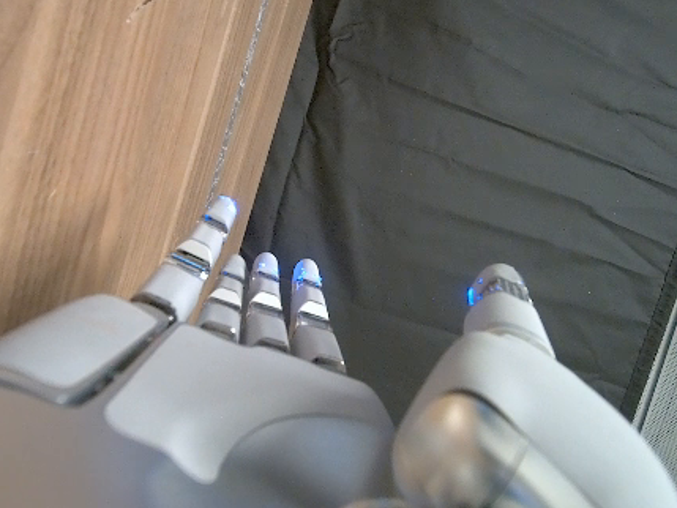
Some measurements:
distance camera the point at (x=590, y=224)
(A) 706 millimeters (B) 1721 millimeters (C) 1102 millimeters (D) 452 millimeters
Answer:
(A) 706 millimeters
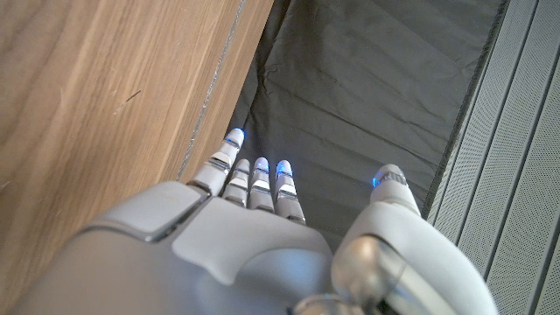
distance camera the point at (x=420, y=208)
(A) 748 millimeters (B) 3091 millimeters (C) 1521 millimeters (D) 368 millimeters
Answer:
(A) 748 millimeters
